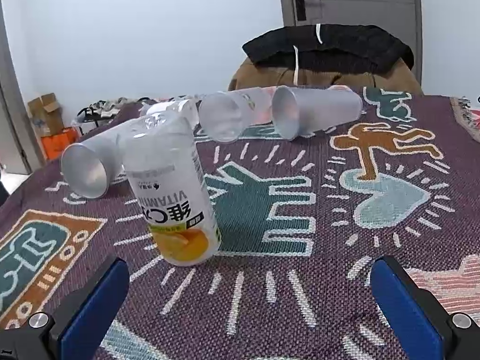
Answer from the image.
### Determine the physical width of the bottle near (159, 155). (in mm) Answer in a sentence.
Width-wise, the bottle near (159, 155) comes in at 56 millimeters.

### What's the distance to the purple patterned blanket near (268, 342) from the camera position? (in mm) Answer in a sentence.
Looking through the camera, the purple patterned blanket near (268, 342) is about 180 millimeters away.

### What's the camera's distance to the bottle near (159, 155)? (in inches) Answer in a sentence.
The z-distance from the camera to the bottle near (159, 155) is 7.9 inches.

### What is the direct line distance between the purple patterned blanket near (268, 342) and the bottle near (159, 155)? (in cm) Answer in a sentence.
distance from the purple patterned blanket near (268, 342) to the bottle near (159, 155) is roughly 15.6 centimeters

